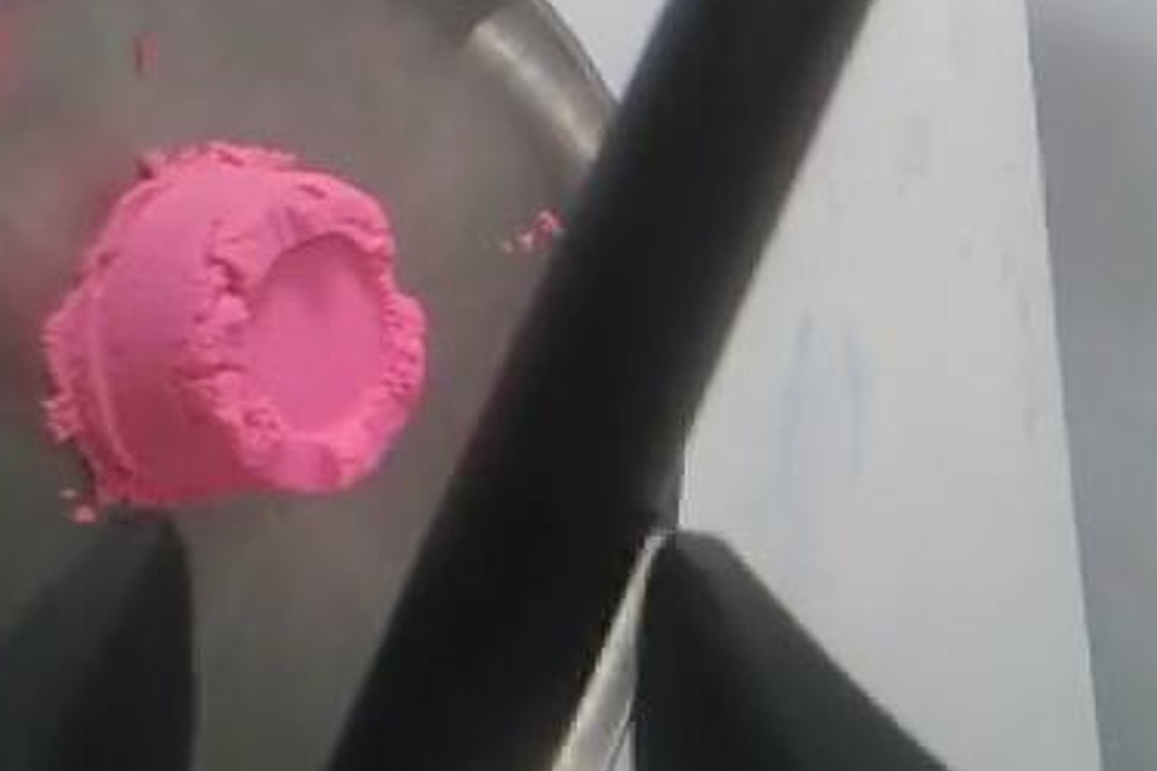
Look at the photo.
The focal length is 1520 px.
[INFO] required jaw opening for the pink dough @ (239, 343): 8.0 centimetres
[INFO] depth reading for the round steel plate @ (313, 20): 35.9 centimetres
